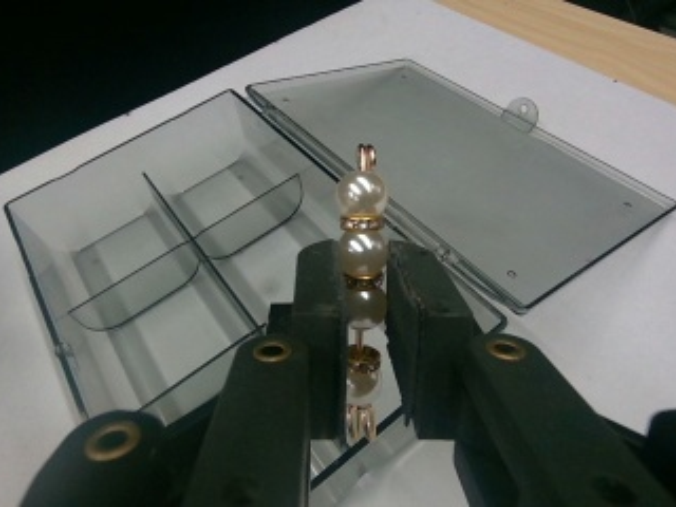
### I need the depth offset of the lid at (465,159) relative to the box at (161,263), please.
Compared with the box at (161,263), the lid at (465,159) is farther from the lens by 4.8 centimetres.

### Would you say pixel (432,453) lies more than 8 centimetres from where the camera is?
yep

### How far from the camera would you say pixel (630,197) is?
From the lens, pixel (630,197) is about 22.0 centimetres away.

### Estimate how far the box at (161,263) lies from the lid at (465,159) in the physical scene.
The 3D distance between the lid at (465,159) and the box at (161,263) comes to 16.3 centimetres.

